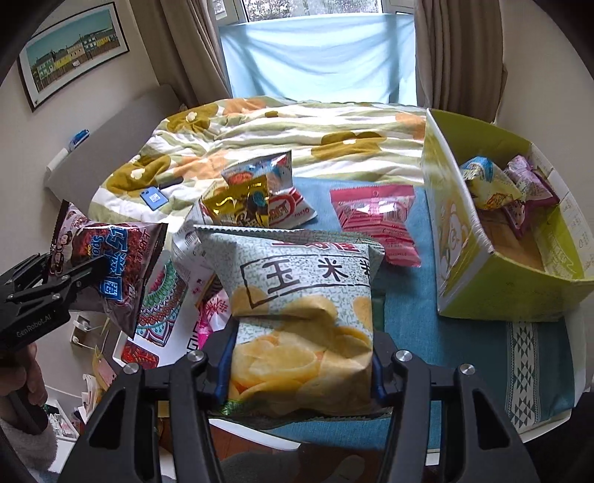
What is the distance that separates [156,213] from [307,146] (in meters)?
0.635

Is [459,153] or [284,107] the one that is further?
[284,107]

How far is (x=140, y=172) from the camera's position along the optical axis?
2.606 feet

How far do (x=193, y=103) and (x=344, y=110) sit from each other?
3.562 feet

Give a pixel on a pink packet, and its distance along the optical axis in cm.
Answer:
(375, 223), 24.6 cm

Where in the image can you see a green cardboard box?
[494, 282]

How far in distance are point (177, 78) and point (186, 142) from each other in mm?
702

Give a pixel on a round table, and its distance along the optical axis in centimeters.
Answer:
(464, 334), 20.1 centimeters

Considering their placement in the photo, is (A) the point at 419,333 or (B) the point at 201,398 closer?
(B) the point at 201,398

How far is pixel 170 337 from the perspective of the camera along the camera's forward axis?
26.2 centimetres

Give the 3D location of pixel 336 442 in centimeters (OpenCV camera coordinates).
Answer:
(3.9, 18.7, 16.5)

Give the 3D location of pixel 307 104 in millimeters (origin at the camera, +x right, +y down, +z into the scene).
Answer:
(51, -782, 1011)

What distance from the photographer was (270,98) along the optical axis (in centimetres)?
111.8

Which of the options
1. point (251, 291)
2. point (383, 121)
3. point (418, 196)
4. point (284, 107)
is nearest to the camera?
point (251, 291)

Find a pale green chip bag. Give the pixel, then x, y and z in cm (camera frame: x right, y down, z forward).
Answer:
[301, 316], at (0.1, 2.4, 8.4)

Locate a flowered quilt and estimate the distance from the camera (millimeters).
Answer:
(297, 138), 840 millimeters

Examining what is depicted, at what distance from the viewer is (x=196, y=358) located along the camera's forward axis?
73 millimetres

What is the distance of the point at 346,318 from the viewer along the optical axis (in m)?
0.081

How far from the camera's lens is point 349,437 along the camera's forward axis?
0.546 feet

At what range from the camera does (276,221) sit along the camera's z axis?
320 mm

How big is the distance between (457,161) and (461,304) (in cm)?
28.3

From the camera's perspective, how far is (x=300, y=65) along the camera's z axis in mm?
1092
